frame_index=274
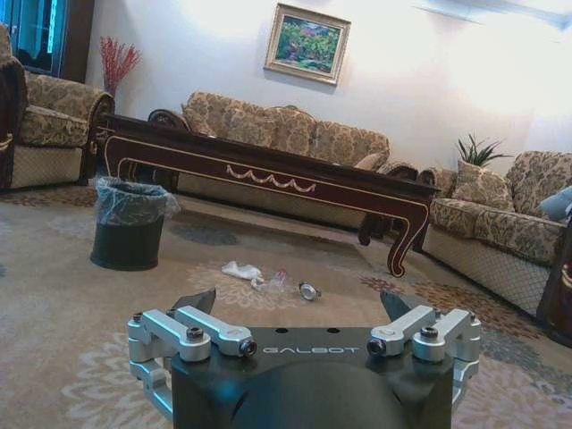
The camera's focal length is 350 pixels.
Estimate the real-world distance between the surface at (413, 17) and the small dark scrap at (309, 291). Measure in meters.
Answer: ~3.58 meters
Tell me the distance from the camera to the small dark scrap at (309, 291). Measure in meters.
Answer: ~1.25 meters
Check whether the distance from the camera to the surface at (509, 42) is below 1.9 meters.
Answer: No
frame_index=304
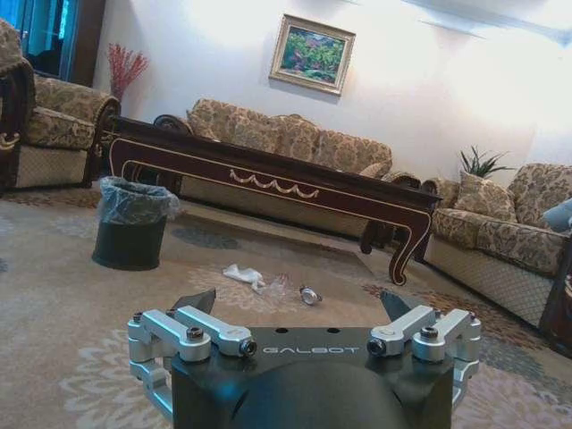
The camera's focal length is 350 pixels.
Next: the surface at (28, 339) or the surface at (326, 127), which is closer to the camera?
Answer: The surface at (28, 339)
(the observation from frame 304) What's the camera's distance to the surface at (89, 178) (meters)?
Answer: ~2.42 meters
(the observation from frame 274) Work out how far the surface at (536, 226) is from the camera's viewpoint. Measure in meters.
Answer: ~1.56 meters
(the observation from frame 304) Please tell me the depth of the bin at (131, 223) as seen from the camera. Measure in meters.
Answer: ~1.14 meters
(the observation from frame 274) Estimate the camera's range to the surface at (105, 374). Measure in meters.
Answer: ~0.67 meters
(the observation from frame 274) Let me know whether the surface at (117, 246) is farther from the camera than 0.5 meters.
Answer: Yes
